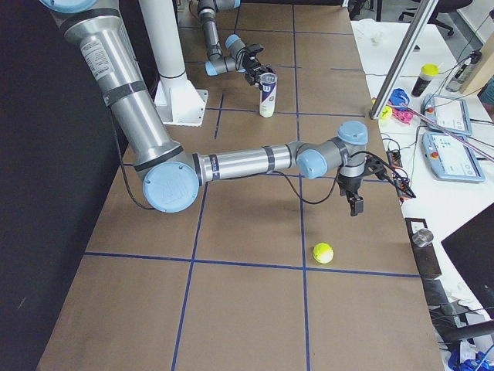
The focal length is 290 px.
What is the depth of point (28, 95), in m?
0.81
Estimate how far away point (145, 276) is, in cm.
98.7
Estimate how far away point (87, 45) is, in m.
0.54
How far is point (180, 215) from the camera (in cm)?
112.5
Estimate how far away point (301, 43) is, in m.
1.85
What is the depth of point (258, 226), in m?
1.09
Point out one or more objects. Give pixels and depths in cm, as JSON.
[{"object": "aluminium frame post", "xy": [421, 22], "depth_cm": 103.9}, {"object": "black computer monitor", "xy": [471, 247], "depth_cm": 88.4}, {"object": "pink cloth", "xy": [406, 117], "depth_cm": 157.2}, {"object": "cup with yellow lid", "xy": [428, 71], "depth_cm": 156.1}, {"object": "small metal cylinder", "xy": [421, 238], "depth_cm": 108.1}, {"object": "blue cloth", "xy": [399, 97], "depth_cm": 167.8}]
